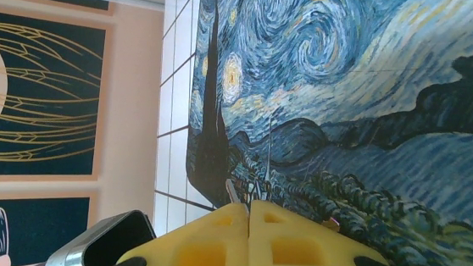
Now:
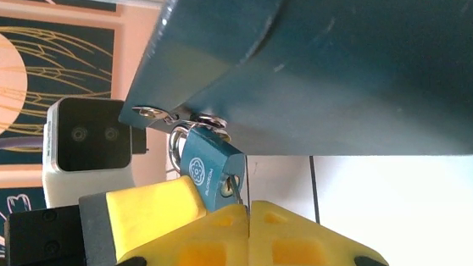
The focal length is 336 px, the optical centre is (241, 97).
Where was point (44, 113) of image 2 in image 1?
[25, 119]
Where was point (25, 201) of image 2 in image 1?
[0, 214]
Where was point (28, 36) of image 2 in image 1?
[9, 33]
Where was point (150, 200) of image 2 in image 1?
out of view
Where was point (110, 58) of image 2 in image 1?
[100, 61]
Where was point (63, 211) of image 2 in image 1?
out of view
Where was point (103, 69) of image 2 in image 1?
[92, 73]
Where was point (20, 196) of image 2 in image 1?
out of view
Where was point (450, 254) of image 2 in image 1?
out of view
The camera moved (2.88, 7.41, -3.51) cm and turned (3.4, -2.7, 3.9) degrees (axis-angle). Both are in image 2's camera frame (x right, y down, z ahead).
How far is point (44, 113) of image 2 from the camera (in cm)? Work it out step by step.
In image 1: (25, 119)
Lens distortion: small
Without the rotation = (25, 119) rotated by (-3.4, 2.7, -3.9) degrees = (48, 152)
Disparity in y = 152 - 113 = 39 px
Pixels from centre = 152 - 97 = 55 px
Depth = (focal length * move down - pixels from centre * move ahead) / disparity = (336 * 7.41 - 55 * (-3.51)) / 39 = (2489.76 - (-193.05)) / 39 = 2682.81 / 39 = 68.8 cm
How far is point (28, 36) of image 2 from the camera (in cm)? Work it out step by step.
In image 1: (9, 33)
Lens distortion: small
Without the rotation = (9, 33) rotated by (-3.4, 2.7, -3.9) degrees = (30, 70)
Disparity in y = 70 - 36 = 34 px
Pixels from centre = 70 - 97 = -27 px
Depth = (focal length * move down - pixels from centre * move ahead) / disparity = (336 * 7.41 - (-27) * (-3.51)) / 34 = (2489.76 - 94.77) / 34 = 2394.99 / 34 = 70.4 cm
